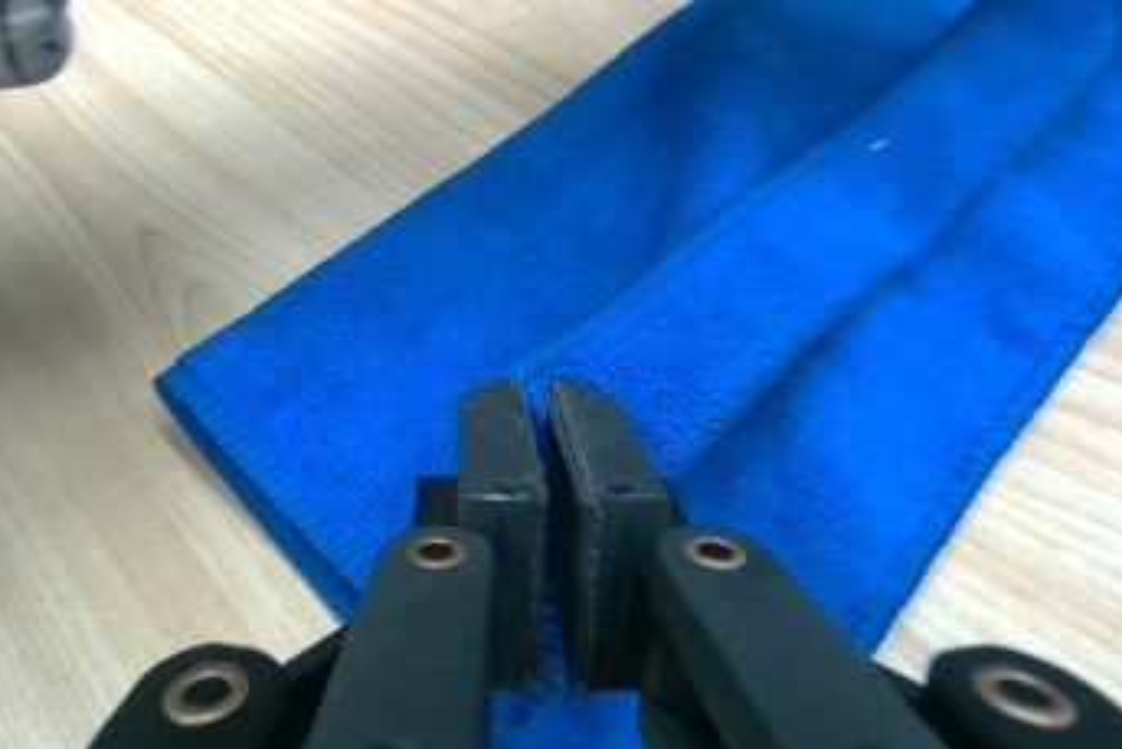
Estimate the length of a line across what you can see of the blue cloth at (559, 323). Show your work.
Actual size ≈ 20.1 cm
Endpoints: (237, 323), (1097, 323)
Size in pixels = 1097 - 237 = 860 px
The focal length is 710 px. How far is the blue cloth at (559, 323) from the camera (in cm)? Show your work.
Depth = focal length × actual size / size in pixels = 710 × 20.1 / 860 = 16.6 cm
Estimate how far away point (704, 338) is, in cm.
14.1
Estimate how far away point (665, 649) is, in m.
0.07
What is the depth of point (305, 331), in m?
0.17
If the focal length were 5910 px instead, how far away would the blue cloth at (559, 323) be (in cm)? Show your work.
Depth = focal length × actual size / size in pixels = 5910 × 20.1 / 860 = 138.1 cm
